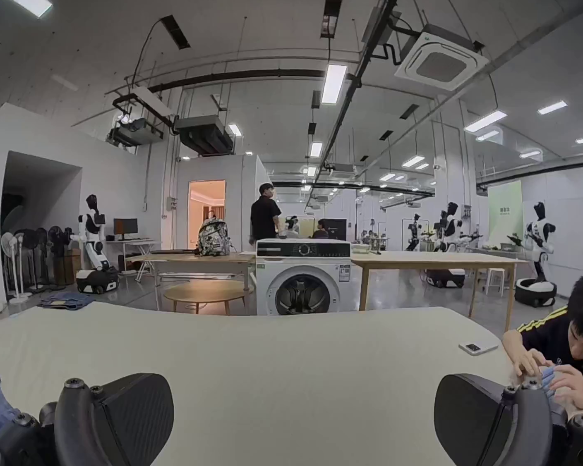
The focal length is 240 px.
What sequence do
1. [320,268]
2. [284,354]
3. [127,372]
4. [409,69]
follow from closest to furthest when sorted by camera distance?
1. [127,372]
2. [284,354]
3. [320,268]
4. [409,69]

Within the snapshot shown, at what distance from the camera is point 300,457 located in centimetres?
24.6

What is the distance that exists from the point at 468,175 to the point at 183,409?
24.295 feet

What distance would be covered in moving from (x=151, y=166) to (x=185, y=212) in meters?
1.639

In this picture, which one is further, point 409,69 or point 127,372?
point 409,69

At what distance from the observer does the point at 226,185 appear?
6323mm

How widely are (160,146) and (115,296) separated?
428.9 centimetres

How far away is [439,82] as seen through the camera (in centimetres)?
262.5

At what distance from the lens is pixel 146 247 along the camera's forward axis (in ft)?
16.752

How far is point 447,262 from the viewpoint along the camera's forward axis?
1.427m

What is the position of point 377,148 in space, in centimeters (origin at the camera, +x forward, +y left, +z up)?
(719.2, -279.3, 286.9)

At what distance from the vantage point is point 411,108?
18.488 feet

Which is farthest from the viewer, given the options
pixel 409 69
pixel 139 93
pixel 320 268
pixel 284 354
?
pixel 139 93

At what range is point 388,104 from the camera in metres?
5.649

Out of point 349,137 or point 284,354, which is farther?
point 349,137

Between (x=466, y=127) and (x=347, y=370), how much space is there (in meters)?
5.887

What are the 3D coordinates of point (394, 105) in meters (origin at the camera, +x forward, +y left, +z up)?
(5.622, -2.798, 3.668)

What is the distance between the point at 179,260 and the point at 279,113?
592.3cm

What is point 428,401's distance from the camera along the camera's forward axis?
342mm

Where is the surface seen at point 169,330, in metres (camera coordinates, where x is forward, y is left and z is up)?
(0.712, 0.437, -0.330)

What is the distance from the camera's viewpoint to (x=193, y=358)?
21.31 inches

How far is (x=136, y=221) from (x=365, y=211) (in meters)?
6.487

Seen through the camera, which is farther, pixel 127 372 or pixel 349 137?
pixel 349 137
